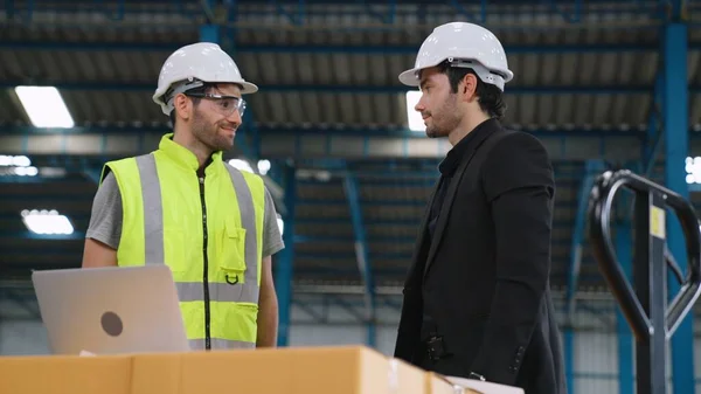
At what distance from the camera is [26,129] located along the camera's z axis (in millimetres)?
21812

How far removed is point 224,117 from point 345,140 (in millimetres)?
16937

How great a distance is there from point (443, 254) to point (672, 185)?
41.4 feet

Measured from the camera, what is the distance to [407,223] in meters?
26.4

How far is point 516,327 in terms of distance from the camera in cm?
374

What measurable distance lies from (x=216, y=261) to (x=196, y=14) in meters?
14.8

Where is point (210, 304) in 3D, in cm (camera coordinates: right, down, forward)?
(-58, 45, 462)

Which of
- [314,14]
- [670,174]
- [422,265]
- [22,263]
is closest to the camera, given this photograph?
[422,265]

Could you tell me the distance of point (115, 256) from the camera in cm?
465

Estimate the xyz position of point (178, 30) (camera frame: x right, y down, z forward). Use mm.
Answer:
(-3018, -2906, 19500)

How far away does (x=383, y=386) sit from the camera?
89.6 inches

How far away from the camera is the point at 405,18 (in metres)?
18.9

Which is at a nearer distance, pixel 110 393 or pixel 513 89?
pixel 110 393

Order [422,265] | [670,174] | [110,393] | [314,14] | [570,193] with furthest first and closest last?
[570,193] → [314,14] → [670,174] → [422,265] → [110,393]

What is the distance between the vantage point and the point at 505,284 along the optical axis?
149 inches

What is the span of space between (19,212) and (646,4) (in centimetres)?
1587

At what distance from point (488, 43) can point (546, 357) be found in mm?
1271

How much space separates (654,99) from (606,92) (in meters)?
0.84

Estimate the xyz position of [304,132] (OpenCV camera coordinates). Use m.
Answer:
(-0.91, -1.26, 21.88)

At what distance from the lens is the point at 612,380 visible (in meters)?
31.6

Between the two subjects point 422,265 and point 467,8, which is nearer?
point 422,265

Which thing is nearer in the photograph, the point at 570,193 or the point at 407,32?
the point at 407,32

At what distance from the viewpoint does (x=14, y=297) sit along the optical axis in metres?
32.5
